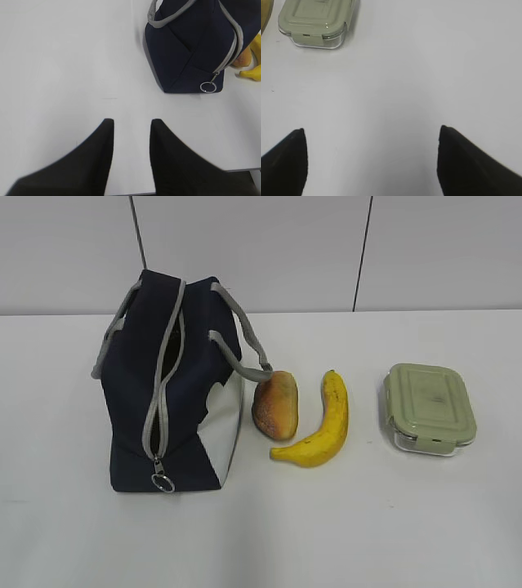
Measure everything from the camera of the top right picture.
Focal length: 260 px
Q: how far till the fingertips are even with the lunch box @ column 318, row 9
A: Around 12.2 in to go.
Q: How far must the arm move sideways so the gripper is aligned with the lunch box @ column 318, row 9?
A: Just about 2.9 in to the left.
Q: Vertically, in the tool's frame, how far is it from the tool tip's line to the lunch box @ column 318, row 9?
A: 1.0 in up in the wrist view.
